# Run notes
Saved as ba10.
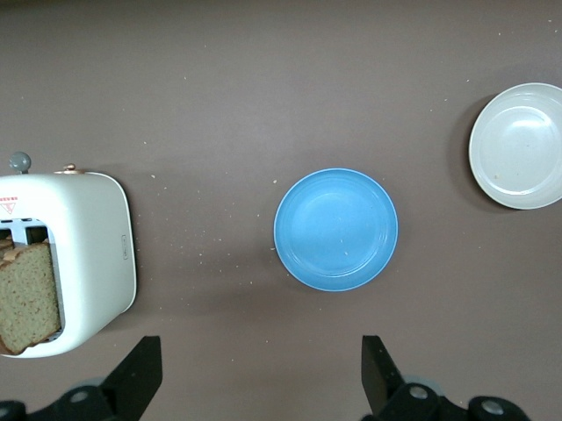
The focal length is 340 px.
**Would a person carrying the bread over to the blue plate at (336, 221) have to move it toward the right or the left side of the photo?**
right

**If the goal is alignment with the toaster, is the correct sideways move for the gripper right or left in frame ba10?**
left

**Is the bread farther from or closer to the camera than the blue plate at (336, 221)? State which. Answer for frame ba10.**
closer

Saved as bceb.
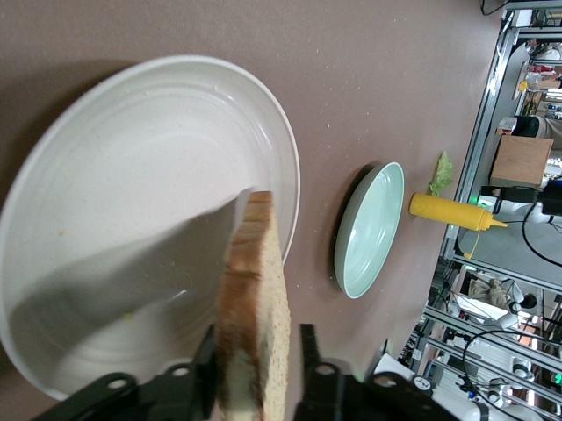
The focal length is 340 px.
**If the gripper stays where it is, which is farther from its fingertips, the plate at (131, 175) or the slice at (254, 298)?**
the plate

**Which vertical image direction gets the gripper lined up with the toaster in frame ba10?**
up

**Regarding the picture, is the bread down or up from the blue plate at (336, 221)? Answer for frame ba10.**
down

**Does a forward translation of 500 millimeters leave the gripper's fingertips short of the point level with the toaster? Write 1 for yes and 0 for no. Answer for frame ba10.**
0

